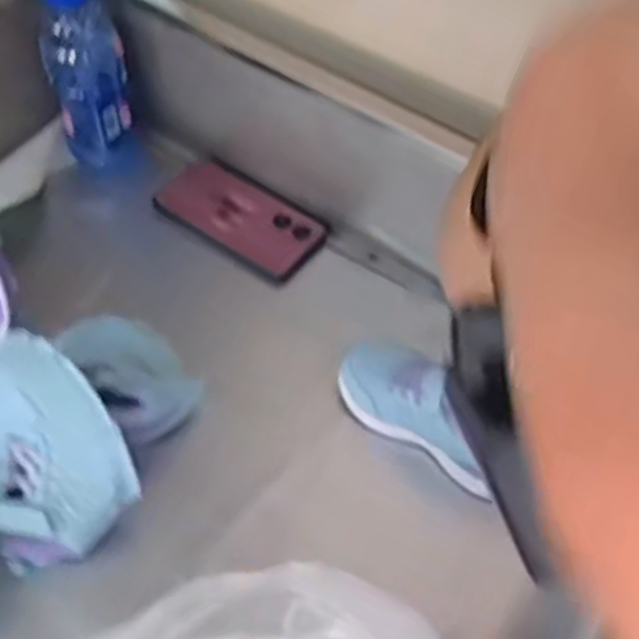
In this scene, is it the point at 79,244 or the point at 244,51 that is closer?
the point at 244,51

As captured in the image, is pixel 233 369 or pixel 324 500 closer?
pixel 324 500

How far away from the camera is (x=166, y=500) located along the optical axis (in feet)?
2.241

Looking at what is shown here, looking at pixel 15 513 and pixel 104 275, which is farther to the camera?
pixel 104 275

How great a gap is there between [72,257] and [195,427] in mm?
234

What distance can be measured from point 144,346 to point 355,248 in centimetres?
22.9

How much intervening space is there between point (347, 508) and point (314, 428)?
0.076 meters

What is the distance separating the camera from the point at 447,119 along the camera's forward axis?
0.690 m

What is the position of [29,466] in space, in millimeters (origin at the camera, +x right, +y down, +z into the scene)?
(-203, 103, 602)

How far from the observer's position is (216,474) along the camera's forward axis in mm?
678

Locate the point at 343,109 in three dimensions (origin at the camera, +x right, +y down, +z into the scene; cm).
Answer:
(2.0, -17.1, 66.4)

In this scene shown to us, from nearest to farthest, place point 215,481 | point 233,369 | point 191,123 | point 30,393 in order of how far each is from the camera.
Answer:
point 30,393
point 215,481
point 233,369
point 191,123

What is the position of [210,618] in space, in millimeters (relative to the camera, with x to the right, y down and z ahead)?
(-70, 194, 552)

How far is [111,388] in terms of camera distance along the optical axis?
632mm

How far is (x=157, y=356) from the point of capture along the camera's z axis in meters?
0.707

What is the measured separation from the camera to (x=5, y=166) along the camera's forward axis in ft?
2.704

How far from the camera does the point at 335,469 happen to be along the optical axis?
66.0 cm

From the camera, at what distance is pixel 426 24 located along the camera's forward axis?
0.724m

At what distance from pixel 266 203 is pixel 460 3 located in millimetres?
268

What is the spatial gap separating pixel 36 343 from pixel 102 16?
13.53 inches

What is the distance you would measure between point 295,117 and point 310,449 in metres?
0.284

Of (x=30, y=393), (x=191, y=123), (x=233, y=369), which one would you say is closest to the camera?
(x=30, y=393)

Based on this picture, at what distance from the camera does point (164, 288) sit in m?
0.798
